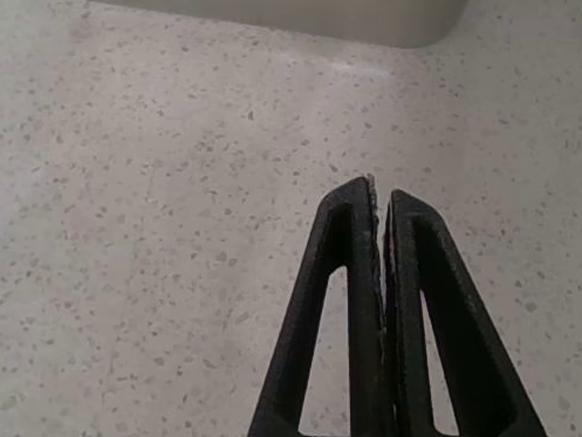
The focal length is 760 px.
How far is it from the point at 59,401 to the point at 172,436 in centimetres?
4.2

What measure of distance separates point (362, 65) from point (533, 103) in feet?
0.24

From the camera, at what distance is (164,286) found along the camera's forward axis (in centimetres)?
28.1

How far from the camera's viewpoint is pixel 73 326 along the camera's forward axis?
27.6 centimetres

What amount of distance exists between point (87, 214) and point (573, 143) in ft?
0.63

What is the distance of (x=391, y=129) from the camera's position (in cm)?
30.7

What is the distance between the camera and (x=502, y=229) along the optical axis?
0.29 m

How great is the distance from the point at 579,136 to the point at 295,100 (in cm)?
11.5

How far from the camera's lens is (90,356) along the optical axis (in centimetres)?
27.1

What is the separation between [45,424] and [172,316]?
5.7 cm

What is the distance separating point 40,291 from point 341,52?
6.23 inches

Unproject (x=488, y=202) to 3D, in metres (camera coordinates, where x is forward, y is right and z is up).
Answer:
(0.294, 0.076, 0.006)

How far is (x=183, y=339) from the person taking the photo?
273 mm

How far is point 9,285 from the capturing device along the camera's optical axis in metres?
0.28

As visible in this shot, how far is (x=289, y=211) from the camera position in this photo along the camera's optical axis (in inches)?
11.57

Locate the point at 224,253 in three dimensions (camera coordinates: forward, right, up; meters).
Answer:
(0.286, -0.025, -0.013)

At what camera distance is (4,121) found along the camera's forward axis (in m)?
0.31

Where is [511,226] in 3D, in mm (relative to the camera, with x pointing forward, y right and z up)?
(291, 84, -3)
